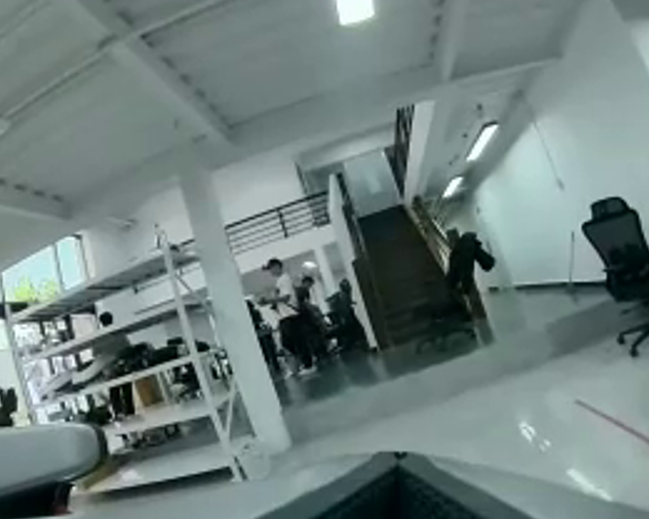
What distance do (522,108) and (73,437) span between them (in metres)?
4.911

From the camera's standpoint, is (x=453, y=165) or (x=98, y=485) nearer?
(x=98, y=485)

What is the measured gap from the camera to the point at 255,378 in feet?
10.472

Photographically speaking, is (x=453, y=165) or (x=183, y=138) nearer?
(x=183, y=138)

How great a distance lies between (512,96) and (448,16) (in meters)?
2.131

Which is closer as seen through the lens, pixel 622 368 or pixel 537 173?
pixel 622 368

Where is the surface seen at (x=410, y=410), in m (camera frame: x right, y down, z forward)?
(0.685, 1.255, 2.913)

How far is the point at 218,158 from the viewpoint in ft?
11.141

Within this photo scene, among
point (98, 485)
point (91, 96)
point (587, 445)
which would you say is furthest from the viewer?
point (98, 485)

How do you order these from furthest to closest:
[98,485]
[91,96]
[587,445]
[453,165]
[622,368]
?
[453,165] → [98,485] → [91,96] → [622,368] → [587,445]

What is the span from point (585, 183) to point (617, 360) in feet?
6.438

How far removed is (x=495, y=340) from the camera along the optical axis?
3.057 metres

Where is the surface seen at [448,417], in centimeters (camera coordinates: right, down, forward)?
(85.9, 114.5, 246.1)

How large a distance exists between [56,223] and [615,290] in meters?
5.081

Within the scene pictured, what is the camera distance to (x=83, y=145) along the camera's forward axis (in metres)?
2.895

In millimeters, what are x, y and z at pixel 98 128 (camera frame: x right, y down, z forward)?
(-1789, -1016, 2767)

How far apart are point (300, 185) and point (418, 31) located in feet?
12.235

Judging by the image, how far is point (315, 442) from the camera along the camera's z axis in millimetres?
2952

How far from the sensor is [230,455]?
263.1 centimetres

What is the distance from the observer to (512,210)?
510.0 centimetres

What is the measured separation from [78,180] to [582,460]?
4345 millimetres

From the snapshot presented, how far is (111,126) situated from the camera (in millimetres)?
2797

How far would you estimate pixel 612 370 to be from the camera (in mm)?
1980
